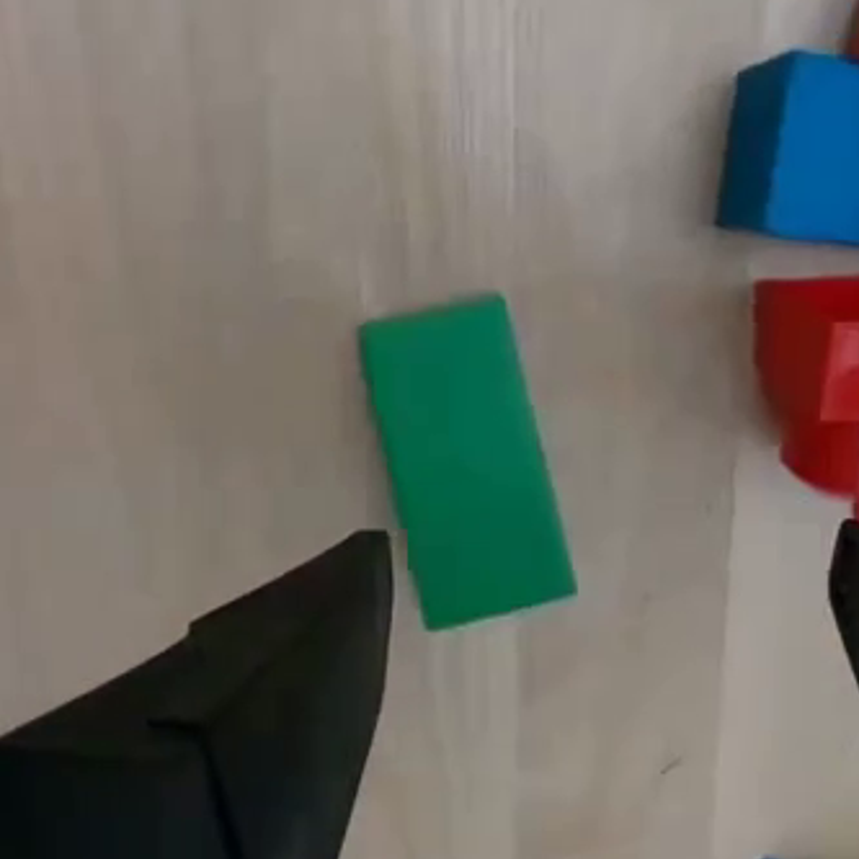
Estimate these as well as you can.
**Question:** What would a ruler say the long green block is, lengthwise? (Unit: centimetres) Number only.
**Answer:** 5.9

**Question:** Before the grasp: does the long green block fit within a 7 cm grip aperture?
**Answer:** yes

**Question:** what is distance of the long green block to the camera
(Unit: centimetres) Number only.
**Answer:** 15.2

